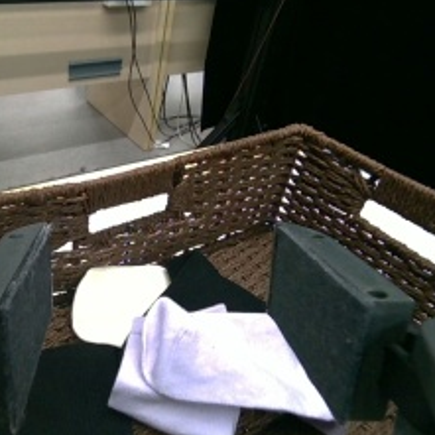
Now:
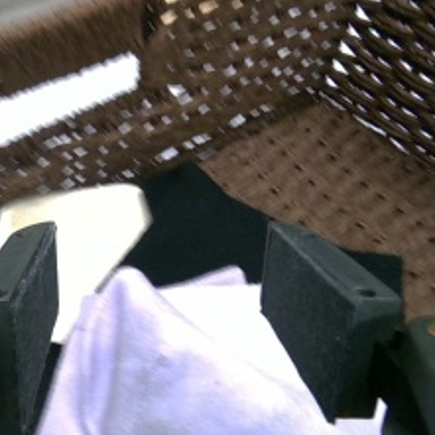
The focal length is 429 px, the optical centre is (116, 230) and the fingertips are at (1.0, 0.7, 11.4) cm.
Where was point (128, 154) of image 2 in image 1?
[157, 248]
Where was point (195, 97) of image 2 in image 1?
[197, 218]
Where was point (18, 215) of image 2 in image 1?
[94, 275]
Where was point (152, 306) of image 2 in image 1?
[179, 311]
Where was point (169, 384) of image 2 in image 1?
[189, 345]
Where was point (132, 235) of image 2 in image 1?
[160, 290]
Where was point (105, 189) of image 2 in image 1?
[142, 267]
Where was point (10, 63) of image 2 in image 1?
[111, 191]
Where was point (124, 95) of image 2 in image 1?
[159, 213]
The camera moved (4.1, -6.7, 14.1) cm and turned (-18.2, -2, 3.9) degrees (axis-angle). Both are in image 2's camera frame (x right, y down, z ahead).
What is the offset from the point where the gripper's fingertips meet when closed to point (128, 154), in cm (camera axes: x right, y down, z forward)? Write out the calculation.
Match in image 1: (157, 248)
Lens distortion: small
With the camera's turn undone = (157, 248) rotated by (18.2, 2, -3.9) degrees = (171, 105)
Shift in y = 105 - 154 = -49 px
Pixels from centre = 105 - 230 = -125 px
Depth = (focal length * move down - pixels from centre * move ahead) / shift = (429 * (-6.7) - (-125) * 14.1) / (-49) = (-2874.3 - (-1762.5)) / (-49) = -1111.8 / (-49) = 22.7 cm
Right of the camera = (x - centre x) * depth / focal length = (128 - 116) * 22.7 / 429 = 0.6 cm
Down from the camera = (y - centre y) * depth / focal length = (154 - 230) * 22.7 / 429 = -4.0 cm
From the fingertips = (right, down, depth) - fingertips = (0.6, -4.0, 22.7) - (1.0, 0.7, 11.4) = (-0.4, -4.7, 11.3) cm
Between the fingers? no
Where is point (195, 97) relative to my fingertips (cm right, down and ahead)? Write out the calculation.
Match in image 1: (197, 218)
Lens distortion: small, but the shift is too small to rely on once the turn is undone
Depth ~ 22.5 cm
Right of the camera = (x - centre x) * depth / focal length = (195 - 116) * 22.5 / 429 = 4.1 cm
Down from the camera = (y - centre y) * depth / focal length = (97 - 230) * 22.5 / 429 = -7.0 cm
From the fingertips = (right, down, depth) - fingertips = (4.1, -7.0, 22.5) - (1.0, 0.7, 11.4) = (3.1, -7.7, 11.1) cm
Between the fingers? no
